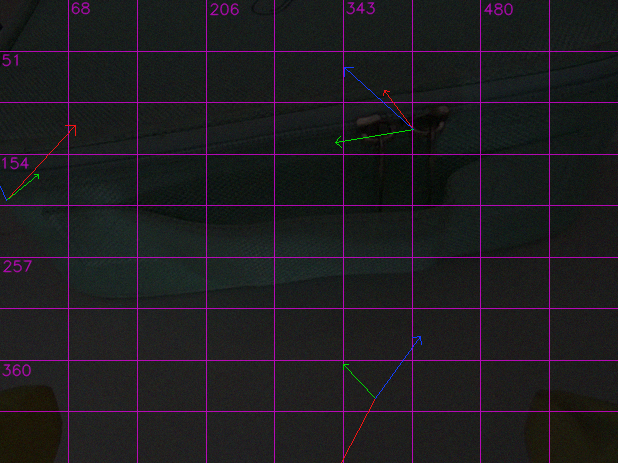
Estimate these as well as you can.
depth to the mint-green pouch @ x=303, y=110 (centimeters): 14.3
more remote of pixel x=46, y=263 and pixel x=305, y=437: pixel x=46, y=263
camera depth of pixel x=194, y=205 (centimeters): 16.5
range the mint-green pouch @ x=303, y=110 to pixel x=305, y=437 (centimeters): 11.0
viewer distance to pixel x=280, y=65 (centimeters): 16.2
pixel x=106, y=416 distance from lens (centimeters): 17.7
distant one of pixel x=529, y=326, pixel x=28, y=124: pixel x=529, y=326
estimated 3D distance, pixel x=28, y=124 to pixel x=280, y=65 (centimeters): 8.8
